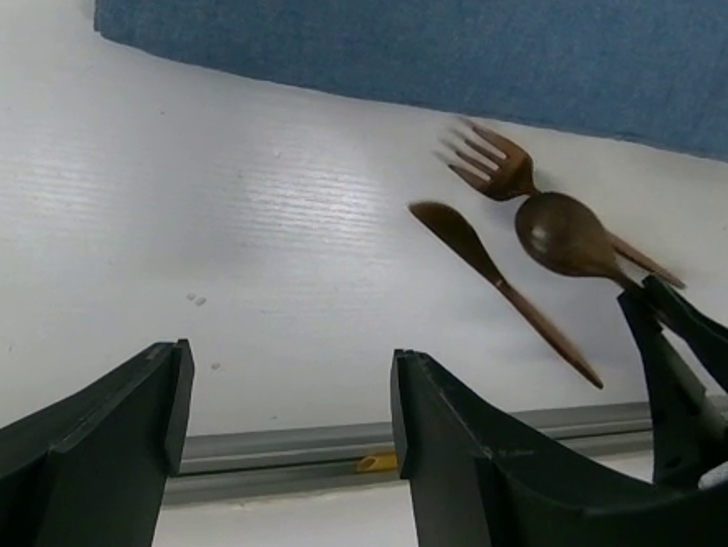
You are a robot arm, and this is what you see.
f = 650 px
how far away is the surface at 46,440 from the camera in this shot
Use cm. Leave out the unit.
8.6
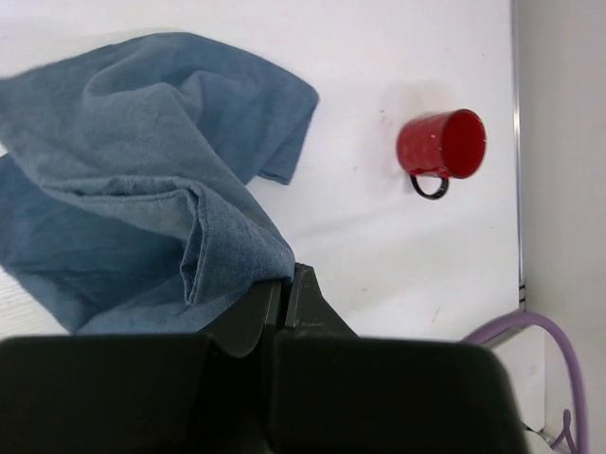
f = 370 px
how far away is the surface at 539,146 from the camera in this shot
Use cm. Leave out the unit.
68.8
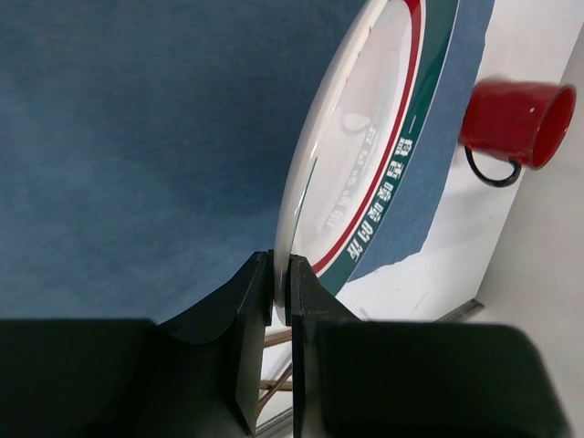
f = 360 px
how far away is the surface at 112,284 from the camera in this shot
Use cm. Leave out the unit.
21.9
